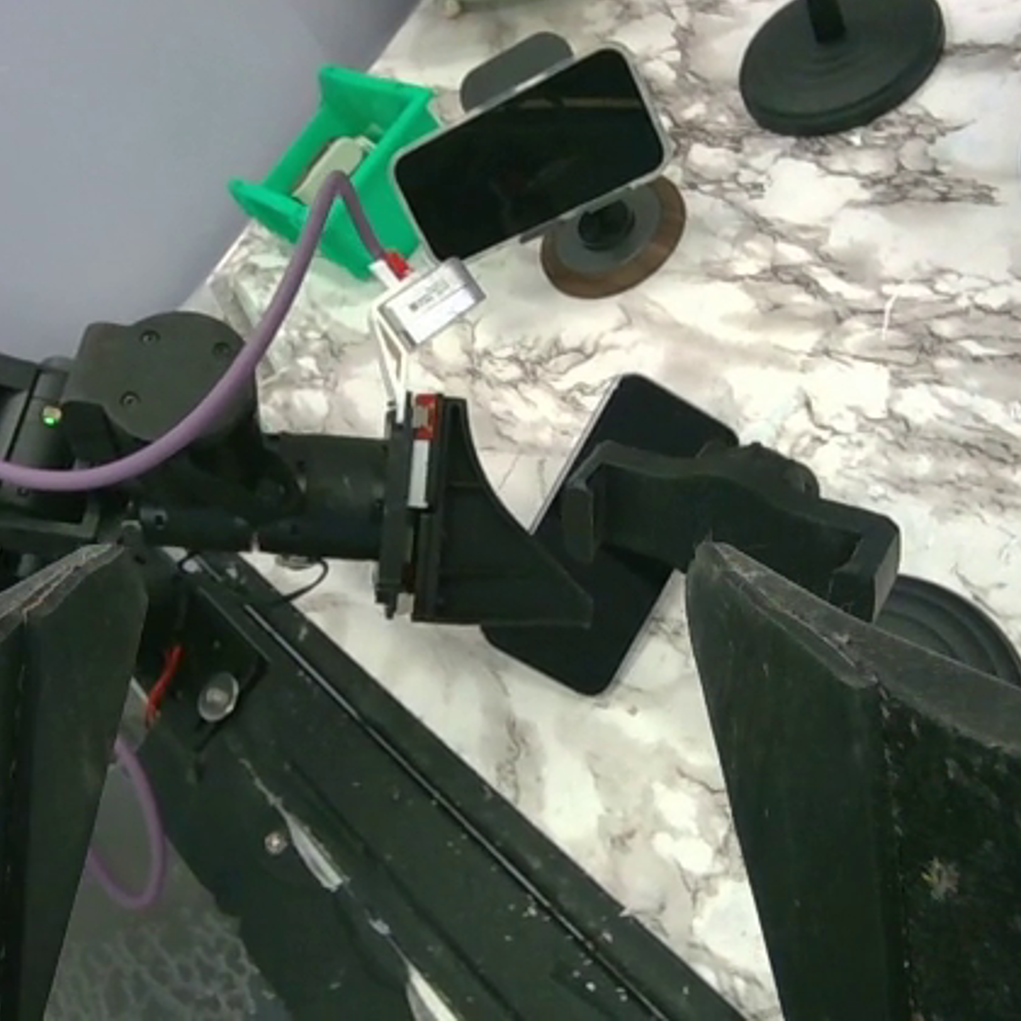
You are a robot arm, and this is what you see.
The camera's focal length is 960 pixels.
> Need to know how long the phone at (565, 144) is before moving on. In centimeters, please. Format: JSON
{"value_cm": 14.6}
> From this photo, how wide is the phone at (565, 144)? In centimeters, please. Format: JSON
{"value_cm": 7.1}
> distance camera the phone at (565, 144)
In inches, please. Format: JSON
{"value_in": 20.2}
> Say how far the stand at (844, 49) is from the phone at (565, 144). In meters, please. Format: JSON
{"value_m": 0.175}
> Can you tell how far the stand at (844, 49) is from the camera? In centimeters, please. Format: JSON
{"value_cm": 53.6}
